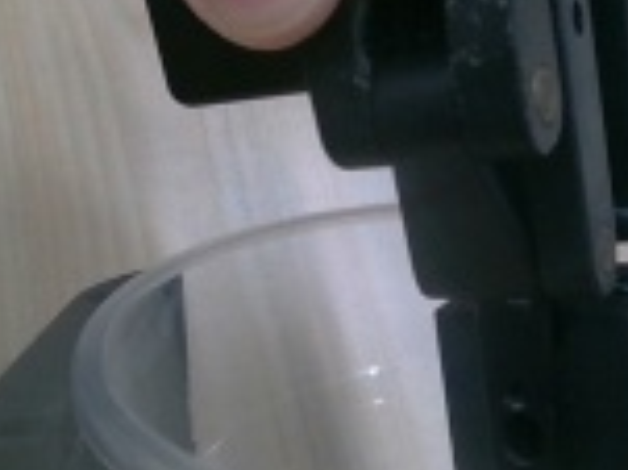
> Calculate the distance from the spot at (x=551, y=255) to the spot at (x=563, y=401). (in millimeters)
19 mm or so.
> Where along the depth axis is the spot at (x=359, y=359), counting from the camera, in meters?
I'd say 0.180 m.
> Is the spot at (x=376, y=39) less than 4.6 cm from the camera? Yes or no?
no
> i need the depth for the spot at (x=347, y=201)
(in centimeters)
The depth is 20.7 cm.
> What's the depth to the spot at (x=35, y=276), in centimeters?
The camera is 18.4 cm from the spot at (x=35, y=276).
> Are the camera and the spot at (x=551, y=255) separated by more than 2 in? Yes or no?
yes
